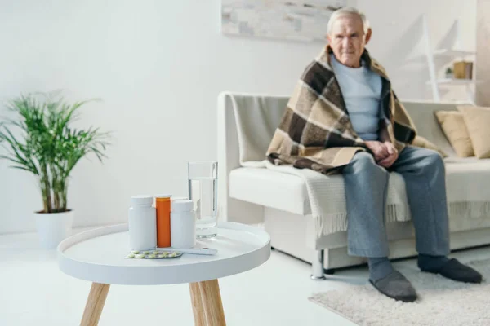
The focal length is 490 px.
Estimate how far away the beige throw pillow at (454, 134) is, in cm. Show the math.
Edge pixels: (446, 110), (469, 157)
Physical size ~ 29.6 cm
Apparent size = sqrt((469 - 446)**2 + (157 - 110)**2) = 52 px
Distance from the camera = focal length * physical size / apparent size = 490 * 29.6 / 52 = 278.9 cm
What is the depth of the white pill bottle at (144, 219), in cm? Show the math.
Edge pixels: (141, 195), (143, 250)
Physical size ~ 11.2 cm
Apparent size = sqrt((143 - 141)**2 + (250 - 195)**2) = 55 px
Distance from the camera = focal length * physical size / apparent size = 490 * 11.2 / 55 = 99.8 cm
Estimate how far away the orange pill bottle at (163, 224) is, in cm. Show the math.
Edge pixels: (163, 195), (162, 247)
Physical size ~ 10.8 cm
Apparent size = sqrt((163 - 162)**2 + (247 - 195)**2) = 52 px
Distance from the camera = focal length * physical size / apparent size = 490 * 10.8 / 52 = 101.8 cm
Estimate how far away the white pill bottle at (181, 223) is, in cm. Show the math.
Edge pixels: (183, 199), (183, 248)
Physical size ~ 10.0 cm
Apparent size = 248 - 199 = 49 px
Distance from the camera = focal length * physical size / apparent size = 490 * 10.0 / 49 = 100.0 cm
